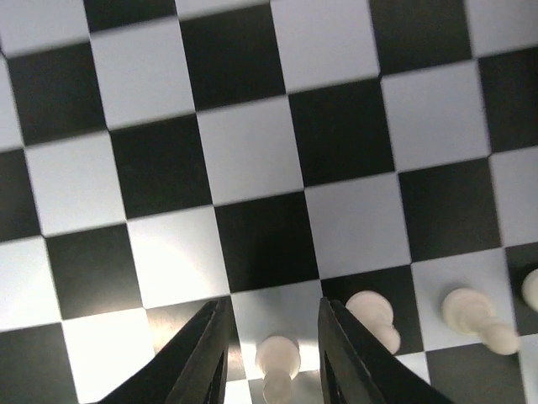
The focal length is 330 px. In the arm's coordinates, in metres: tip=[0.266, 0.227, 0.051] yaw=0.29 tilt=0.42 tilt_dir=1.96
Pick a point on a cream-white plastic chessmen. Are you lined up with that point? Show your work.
Cream-white plastic chessmen: pixel (277, 359)
Going straight down, the gripper lands at: (275, 300)
Gap right in the picture ≈ 0.001 m
Gap up in the picture ≈ -0.017 m
Picture right, in the arm's axes = (cos(yaw), sin(yaw)) = (cos(0.29), sin(0.29)) = (0.958, 0.286)
Picture up, in the arm's axes = (-sin(yaw), cos(yaw)) = (-0.286, 0.958)
Move = gap right × picture right + gap up × picture up = 0.001 × (0.958, 0.286) + (-0.017) × (-0.286, 0.958) = (0.006, -0.016) m
Target = tip + move = (0.266, 0.227) + (0.006, -0.016) = (0.272, 0.211) m
Length of the move = √(0.006² + (-0.016)²) = 0.017 m
Lined up (within 0.02 m)? 0.017 < 0.02, so yes
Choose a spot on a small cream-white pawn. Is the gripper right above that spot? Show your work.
Small cream-white pawn: pixel (467, 310)
Going straight down, the gripper lands at: (275, 300)
Gap right in the picture ≈ 0.060 m
Gap up in the picture ≈ 0.000 m
Picture right, in the arm's axes = (cos(yaw), sin(yaw)) = (cos(0.29), sin(0.29)) = (0.958, 0.286)
Picture up, in the arm's axes = (-sin(yaw), cos(yaw)) = (-0.286, 0.958)
Move = gap right × picture right + gap up × picture up = 0.060 × (0.958, 0.286) + 0.000 × (-0.286, 0.958) = (0.057, 0.017) m
Target = tip + move = (0.266, 0.227) + (0.057, 0.017) = (0.323, 0.244) m
Length of the move = √(0.057² + 0.017²) = 0.059 m
Lined up (within 0.02 m)? 0.059 ≥ 0.02, so no
